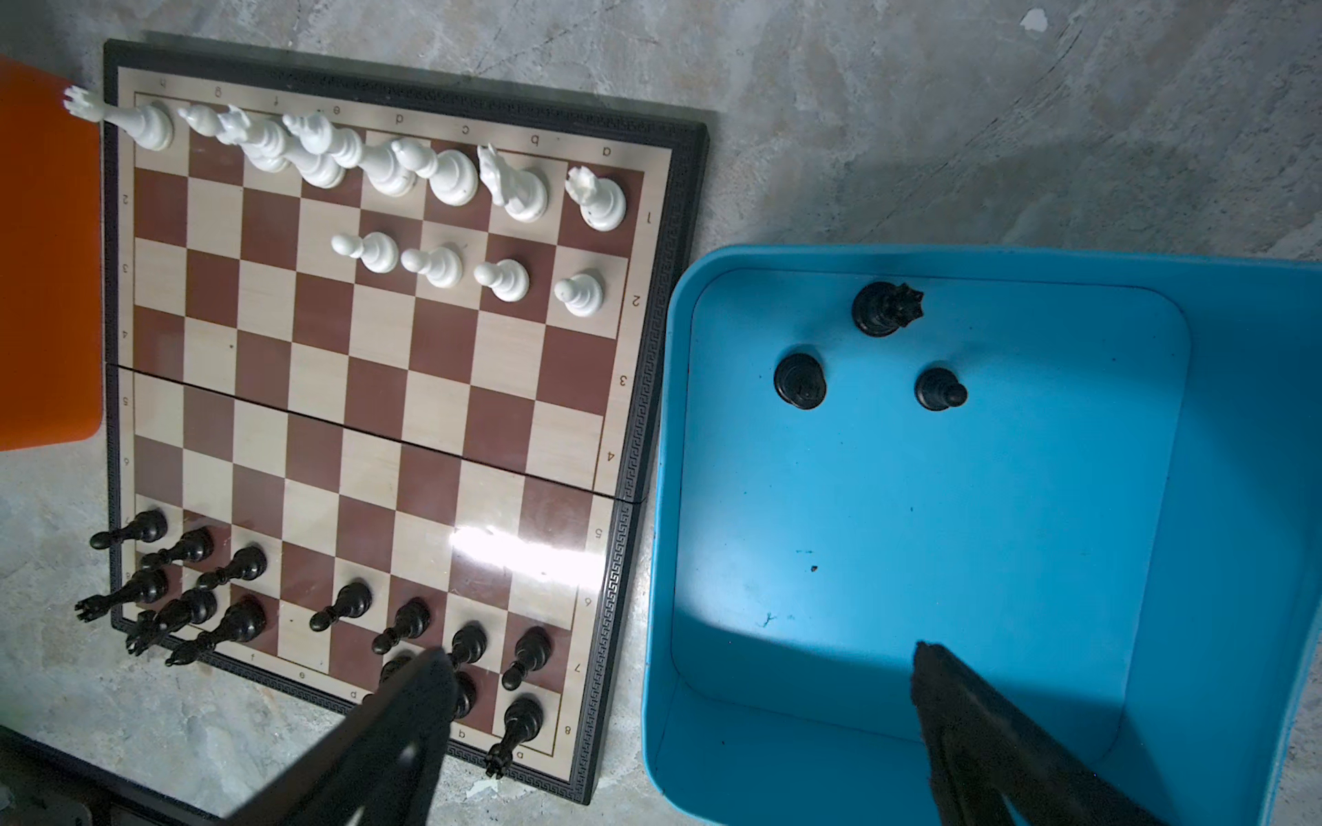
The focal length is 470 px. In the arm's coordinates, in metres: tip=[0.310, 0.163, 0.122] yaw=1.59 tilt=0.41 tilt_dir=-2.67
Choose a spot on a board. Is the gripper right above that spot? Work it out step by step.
Board: pixel (406, 431)
Going straight down, the gripper lands at: (721, 501)
Error right in the picture ≈ -0.144 m
Error up in the picture ≈ 0.027 m
Picture right, in the arm's axes = (cos(yaw), sin(yaw)) = (cos(1.59), sin(1.59)) = (-0.019, 1.000)
Picture up, in the arm's axes = (-sin(yaw), cos(yaw)) = (-1.000, -0.019)
Move = error right × picture right + error up × picture up = -0.144 × (-0.019, 1.000) + 0.027 × (-1.000, -0.019) = (-0.024, -0.145) m
Target = tip + move = (0.310, 0.163) + (-0.024, -0.145) = (0.286, 0.018) m
Distance to move = √((-0.024)² + (-0.145)²) = 0.147 m
Lined up (within 0.02 m)? 0.147 ≥ 0.02, so no
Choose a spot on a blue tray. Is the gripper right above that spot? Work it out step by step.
Blue tray: pixel (1076, 526)
Going straight down, the gripper lands at: (721, 501)
Error right in the picture ≈ 0.137 m
Error up in the picture ≈ -0.003 m
Picture right, in the arm's axes = (cos(yaw), sin(yaw)) = (cos(1.59), sin(1.59)) = (-0.019, 1.000)
Picture up, in the arm's axes = (-sin(yaw), cos(yaw)) = (-1.000, -0.019)
Move = error right × picture right + error up × picture up = 0.137 × (-0.019, 1.000) + (-0.003) × (-1.000, -0.019) = (0.000, 0.137) m
Target = tip + move = (0.310, 0.163) + (0.000, 0.137) = (0.310, 0.300) m
Distance to move = √(0.000² + 0.137²) = 0.137 m
Lined up (within 0.02 m)? 0.137 ≥ 0.02, so no
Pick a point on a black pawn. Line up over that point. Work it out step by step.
Black pawn: pixel (355, 595)
Going straight down, the gripper lands at: (721, 501)
Error right in the picture ≈ -0.174 m
Error up in the picture ≈ -0.048 m
Picture right, in the arm's axes = (cos(yaw), sin(yaw)) = (cos(1.59), sin(1.59)) = (-0.019, 1.000)
Picture up, in the arm's axes = (-sin(yaw), cos(yaw)) = (-1.000, -0.019)
Move = error right × picture right + error up × picture up = -0.174 × (-0.019, 1.000) + (-0.048) × (-1.000, -0.019) = (0.051, -0.173) m
Target = tip + move = (0.310, 0.163) + (0.051, -0.173) = (0.361, -0.010) m
Distance to move = √(0.051² + (-0.173)²) = 0.180 m
Lined up to begin with (within 0.02 m)? 0.180 ≥ 0.02, so no
